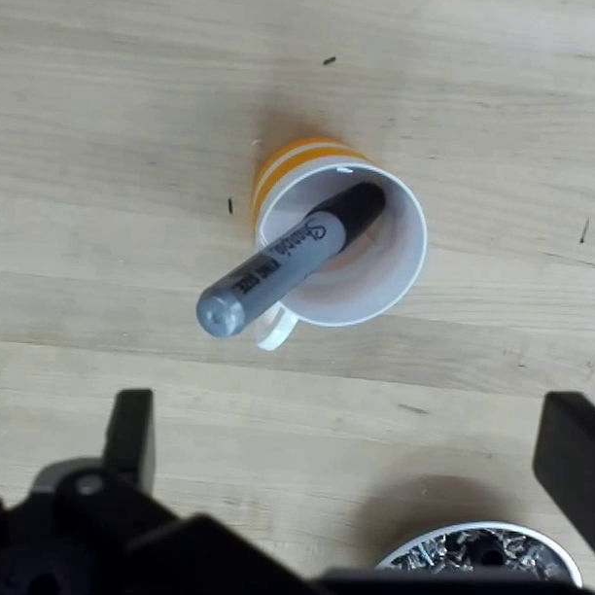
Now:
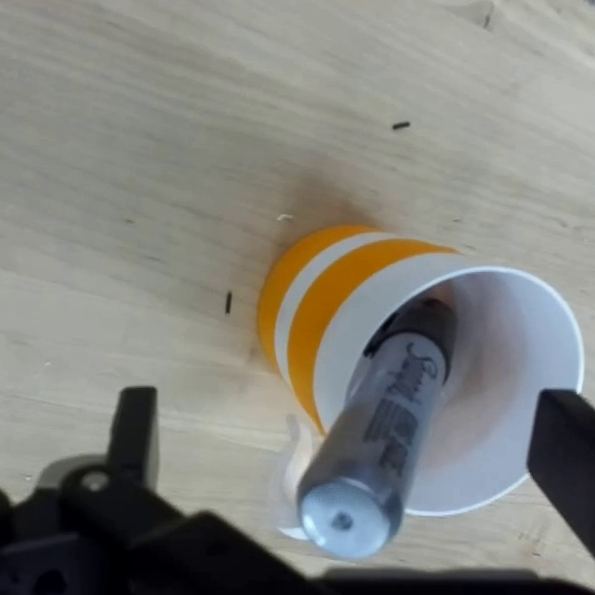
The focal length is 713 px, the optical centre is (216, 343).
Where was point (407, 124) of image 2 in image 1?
[334, 58]
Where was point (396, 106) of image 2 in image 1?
[322, 47]
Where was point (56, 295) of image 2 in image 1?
[118, 217]
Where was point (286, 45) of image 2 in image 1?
[233, 25]
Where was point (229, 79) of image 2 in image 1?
[199, 57]
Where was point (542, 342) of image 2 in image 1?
[405, 205]
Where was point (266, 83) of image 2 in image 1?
[224, 54]
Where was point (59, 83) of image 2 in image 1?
[93, 86]
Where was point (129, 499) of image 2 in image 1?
on the gripper
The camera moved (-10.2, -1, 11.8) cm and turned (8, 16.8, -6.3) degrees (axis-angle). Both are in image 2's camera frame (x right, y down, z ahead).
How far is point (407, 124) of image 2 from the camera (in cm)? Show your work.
Same point in image 1: (334, 58)
Lens distortion: small
With the camera's turn undone = (334, 58) rotated by (-8, -16.8, 6.3) degrees = (147, 173)
Parallax in x = 147 - 407 = -260 px
Pixels from centre = 147 - 216 = -69 px
Depth = (focal length × move right - pixels from centre × move ahead) / parallax = (713 × (-10.2) - (-69) × 11.8) / (-260) = (-7272.6 - (-814.2)) / (-260) = -6458.4 / (-260) = 24.8 cm
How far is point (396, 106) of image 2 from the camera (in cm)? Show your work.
Same point in image 1: (322, 47)
Lens distortion: small
With the camera's turn undone = (322, 47) rotated by (-8, -16.8, 6.3) degrees = (137, 161)
Parallax in x = 137 - 396 = -259 px
Pixels from centre = 137 - 216 = -79 px
Depth = (focal length × move right - pixels from centre × move ahead) / parallax = (713 × (-10.2) - (-79) × 11.8) / (-259) = (-7272.6 - (-932.2)) / (-259) = -6340.4 / (-259) = 24.5 cm
